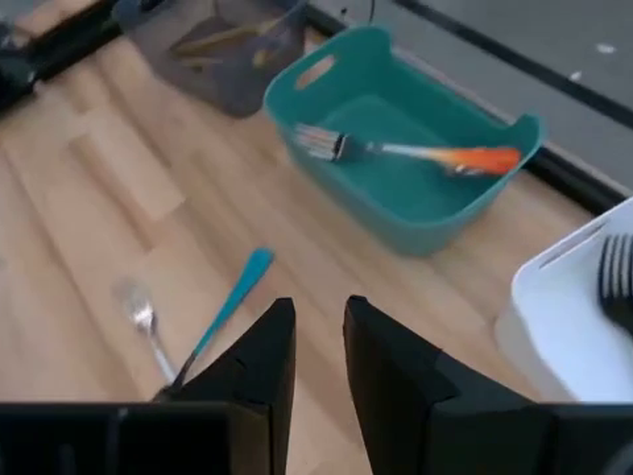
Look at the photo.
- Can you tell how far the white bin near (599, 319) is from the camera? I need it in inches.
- Approximately 13.0 in.
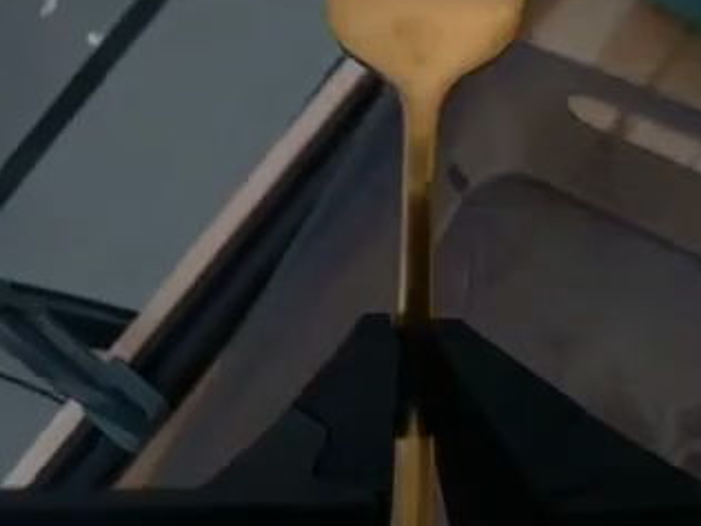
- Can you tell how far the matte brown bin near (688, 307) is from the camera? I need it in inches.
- Approximately 9.0 in.
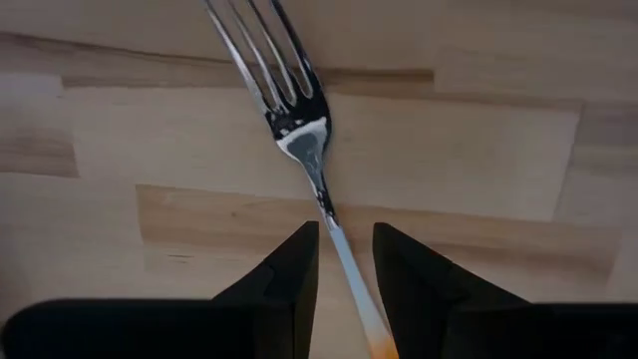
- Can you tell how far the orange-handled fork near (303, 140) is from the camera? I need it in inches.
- Approximately 5.1 in.
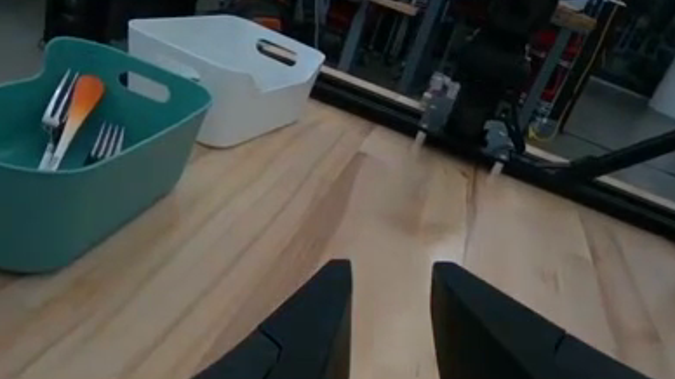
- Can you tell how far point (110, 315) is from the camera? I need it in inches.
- Approximately 12.6 in.
